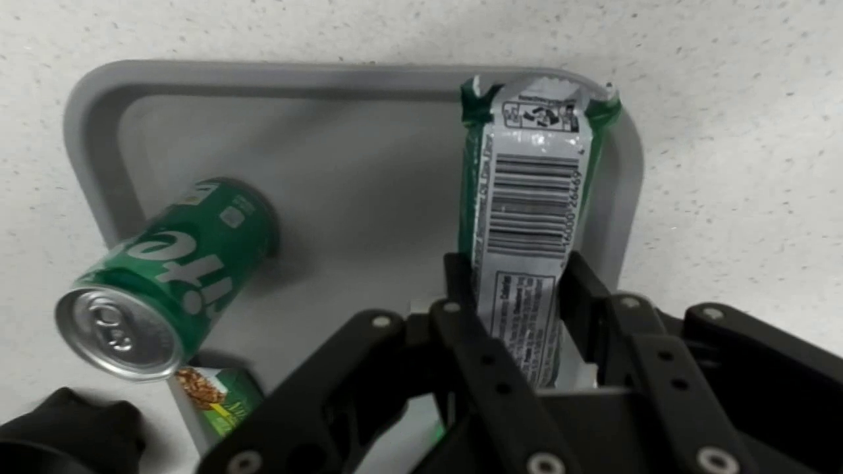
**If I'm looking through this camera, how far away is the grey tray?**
0.258 m.

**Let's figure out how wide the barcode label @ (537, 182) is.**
0.026 m.

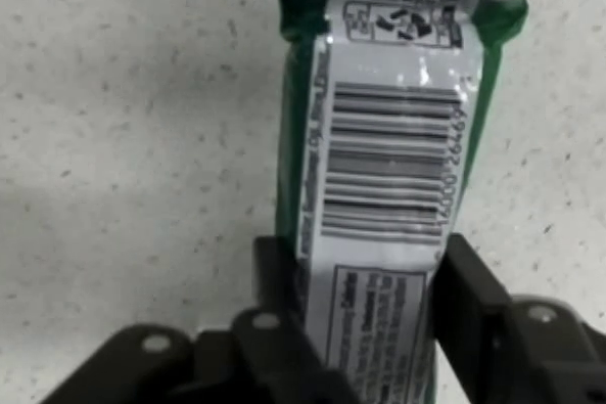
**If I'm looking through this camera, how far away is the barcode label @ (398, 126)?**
0.140 m.

